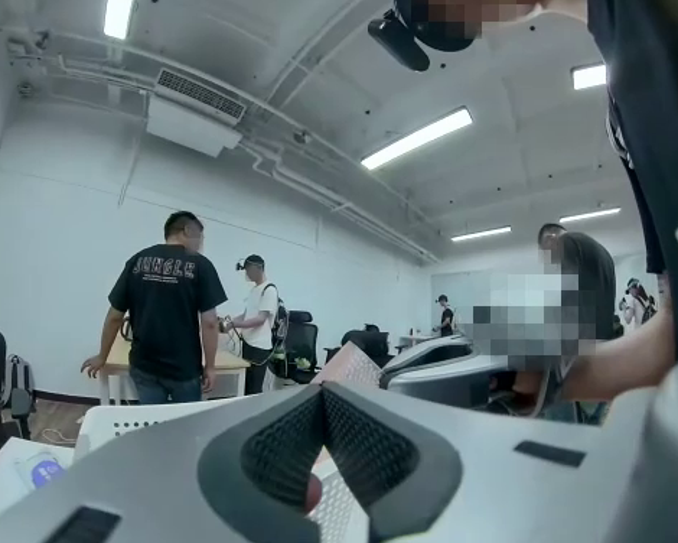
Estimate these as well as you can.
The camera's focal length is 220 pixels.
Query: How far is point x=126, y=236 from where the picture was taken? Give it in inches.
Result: About 65.6 in.
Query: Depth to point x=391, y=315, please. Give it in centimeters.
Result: About 496.9 cm.
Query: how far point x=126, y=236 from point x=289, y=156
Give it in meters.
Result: About 2.274 m.
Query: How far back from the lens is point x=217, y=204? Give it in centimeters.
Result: About 245.3 cm.
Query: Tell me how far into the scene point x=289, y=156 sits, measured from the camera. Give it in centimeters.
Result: About 281.2 cm.
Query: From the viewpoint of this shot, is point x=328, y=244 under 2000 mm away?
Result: No.
